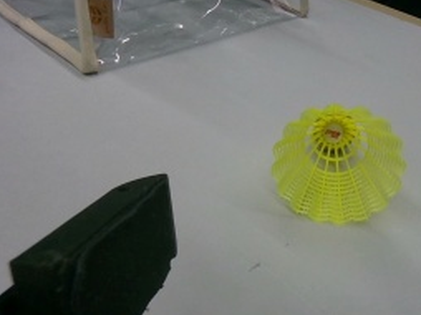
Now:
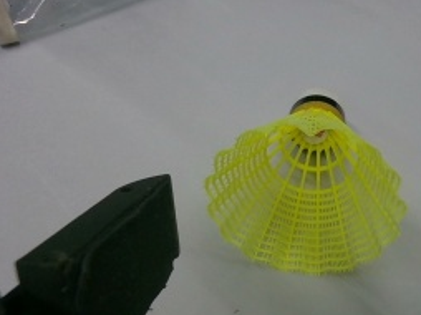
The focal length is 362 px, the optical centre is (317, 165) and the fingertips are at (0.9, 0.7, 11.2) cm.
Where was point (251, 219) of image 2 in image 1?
[294, 185]
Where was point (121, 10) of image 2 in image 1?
[172, 54]
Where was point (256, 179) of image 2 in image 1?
[297, 158]
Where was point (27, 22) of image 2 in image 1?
[106, 58]
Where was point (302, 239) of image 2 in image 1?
[329, 203]
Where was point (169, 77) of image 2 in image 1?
[215, 99]
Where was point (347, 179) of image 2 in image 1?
[359, 163]
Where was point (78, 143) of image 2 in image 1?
[151, 139]
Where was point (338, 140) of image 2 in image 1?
[352, 138]
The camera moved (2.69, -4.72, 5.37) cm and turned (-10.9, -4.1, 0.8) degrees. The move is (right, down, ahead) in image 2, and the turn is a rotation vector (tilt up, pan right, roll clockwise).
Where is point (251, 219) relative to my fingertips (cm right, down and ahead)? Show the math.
In image 1: (294, 185)
Lens distortion: small
Without the rotation = (294, 185) rotated by (10.9, 4.1, -0.8) degrees = (320, 116)
Parallax in y = 116 - 219 = -103 px
Pixels from centre = 116 - 165 = -49 px
Depth = (focal length * move down - pixels from centre * move ahead) / parallax = (362 * (-4.72) - (-49) * 5.37) / (-103) = (-1708.64 - (-263.13)) / (-103) = -1445.51 / (-103) = 14.0 cm
Right of the camera = (x - centre x) * depth / focal length = (251 - 317) * 14.0 / 362 = -2.6 cm
Down from the camera = (y - centre y) * depth / focal length = (219 - 165) * 14.0 / 362 = 2.1 cm
Offset = (right, down, depth) - fingertips = (-2.6, 2.1, 14.0) - (0.9, 0.7, 11.2) = (-3.5, 1.4, 2.8) cm
Would the fingertips close on that exact spot? no
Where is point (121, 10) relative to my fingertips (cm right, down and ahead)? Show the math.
In image 1: (172, 54)
Lens distortion: small
Without the rotation = (172, 54) rotated by (10.9, 4.1, -0.8) degrees = (189, -21)
Parallax in x = 189 - 121 = 68 px
Pixels from centre = 189 - 317 = -128 px
Depth = (focal length * move right - pixels from centre * move ahead) / parallax = (362 * 2.69 - (-128) * 5.37) / 68 = (973.78 - (-687.36)) / 68 = 1661.14 / 68 = 24.4 cm
Right of the camera ~ -13.4 cm
Down from the camera ~ -10.5 cm
Offset = (right, down, depth) - fingertips = (-13.4, -10.5, 24.4) - (0.9, 0.7, 11.2) = (-14.3, -11.2, 13.2) cm
Would the fingertips close on that exact spot? no
